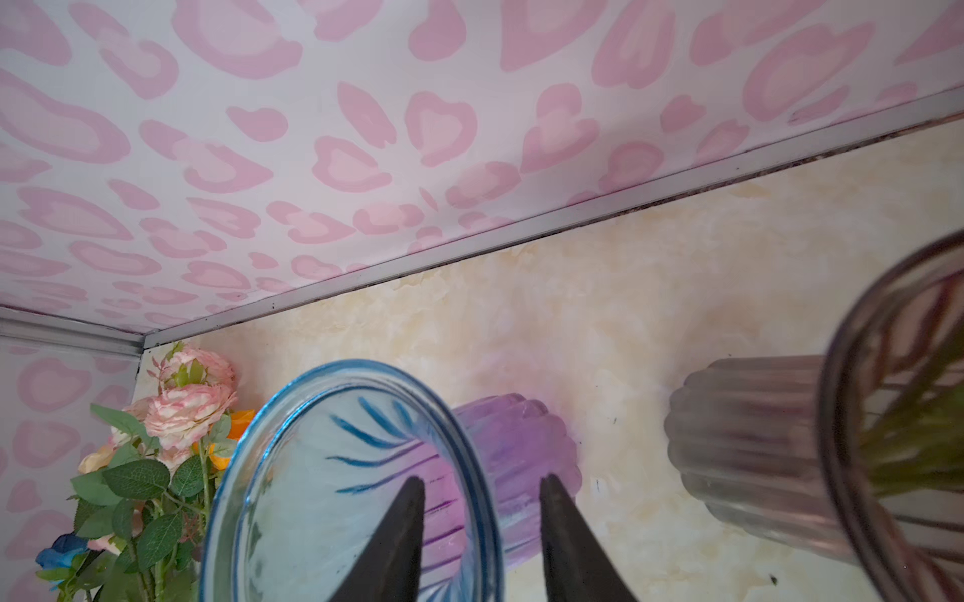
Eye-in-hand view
Suppose a depth-based mist overlay is applied to the picture. Which of the vase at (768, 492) or the pink rose at (189, 408) would be hidden less by the mist? Format: JSON
=> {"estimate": "the vase"}
Which way would a fan aimed from the vase at the pink rose at (189, 408) push the air, right or left as seen by the camera? Format: JSON
=> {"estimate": "left"}
If the camera fired its flash, would the pink rose at (189, 408) catch more of that light than the vase? Format: JSON
=> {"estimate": "no"}
If the vase were removed, would the number of items to the left of the gripper, from the camera's view, go down? Format: JSON
=> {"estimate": "no"}
